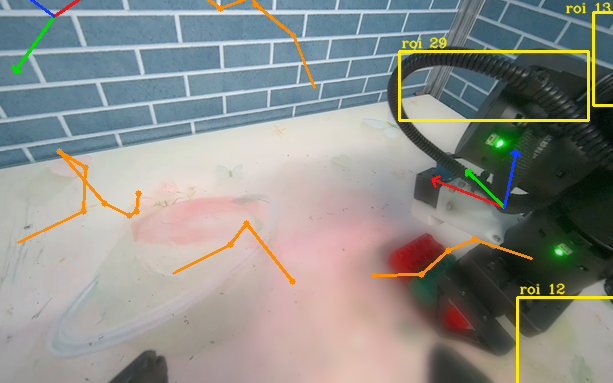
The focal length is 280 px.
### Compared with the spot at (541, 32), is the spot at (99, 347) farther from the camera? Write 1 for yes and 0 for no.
0

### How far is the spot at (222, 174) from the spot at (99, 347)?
Roughly 0.241m.

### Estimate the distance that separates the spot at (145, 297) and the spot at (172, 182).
Roughly 0.161m.

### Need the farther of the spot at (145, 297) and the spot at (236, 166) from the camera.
The spot at (236, 166).

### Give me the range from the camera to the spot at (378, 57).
Roughly 0.615m.

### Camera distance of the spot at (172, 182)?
Roughly 0.395m.

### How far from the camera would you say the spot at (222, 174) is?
Roughly 0.420m.

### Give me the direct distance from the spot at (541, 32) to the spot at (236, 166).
Roughly 0.630m.

